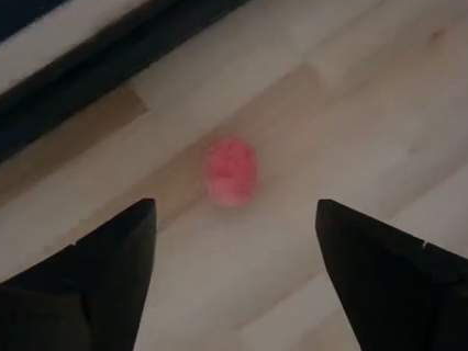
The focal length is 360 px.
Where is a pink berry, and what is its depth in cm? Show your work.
Location: (231, 170)
Edges: (229, 139), (234, 205)
Size in pixels = sqrt((234 - 229)^2 + (205 - 139)^2) = 66 px
Physical size ≈ 2.9 cm
Depth = focal length * physical size / size in pixels = 360 * 2.9 / 66 = 15.8 cm
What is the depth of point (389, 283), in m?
0.072
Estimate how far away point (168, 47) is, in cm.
14.5
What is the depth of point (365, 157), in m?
0.177
